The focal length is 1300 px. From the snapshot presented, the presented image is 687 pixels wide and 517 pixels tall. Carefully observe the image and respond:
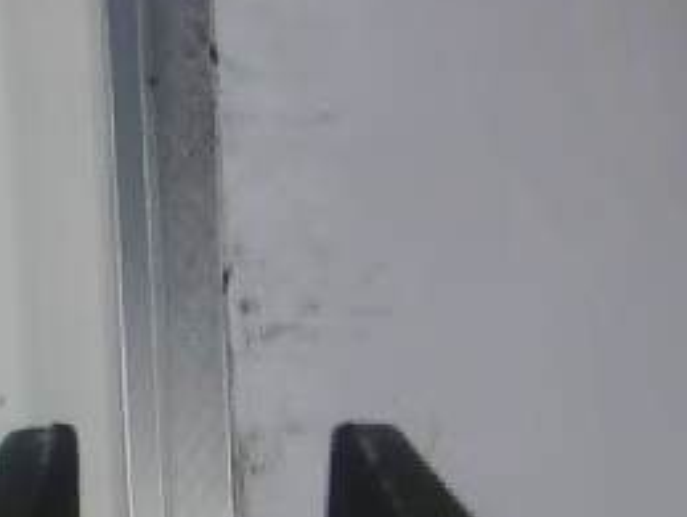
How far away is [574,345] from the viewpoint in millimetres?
211

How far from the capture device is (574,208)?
20.7 cm

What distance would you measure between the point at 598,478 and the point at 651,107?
0.194 feet

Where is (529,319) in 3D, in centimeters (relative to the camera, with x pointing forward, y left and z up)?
(20.9, -2.8, -0.9)

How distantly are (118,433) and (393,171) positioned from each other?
60 millimetres

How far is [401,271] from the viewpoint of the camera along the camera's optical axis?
20.4cm

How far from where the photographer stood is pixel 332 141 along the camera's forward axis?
0.652 feet

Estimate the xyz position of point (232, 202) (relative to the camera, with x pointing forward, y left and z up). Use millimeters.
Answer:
(198, 17, 8)

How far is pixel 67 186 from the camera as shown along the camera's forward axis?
196mm

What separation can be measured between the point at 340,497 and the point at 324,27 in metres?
0.102

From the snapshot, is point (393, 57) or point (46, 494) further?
point (393, 57)

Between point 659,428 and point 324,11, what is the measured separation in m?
0.085

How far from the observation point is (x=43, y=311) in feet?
0.654

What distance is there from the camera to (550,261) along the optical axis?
208 mm

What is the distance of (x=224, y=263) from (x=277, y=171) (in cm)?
1.6

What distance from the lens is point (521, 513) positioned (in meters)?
0.216

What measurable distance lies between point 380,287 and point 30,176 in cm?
5.7

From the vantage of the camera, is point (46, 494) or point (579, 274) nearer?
point (46, 494)

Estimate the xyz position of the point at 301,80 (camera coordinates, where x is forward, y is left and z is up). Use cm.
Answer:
(19.6, 0.6, 2.7)

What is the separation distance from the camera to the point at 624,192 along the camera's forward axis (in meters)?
0.208
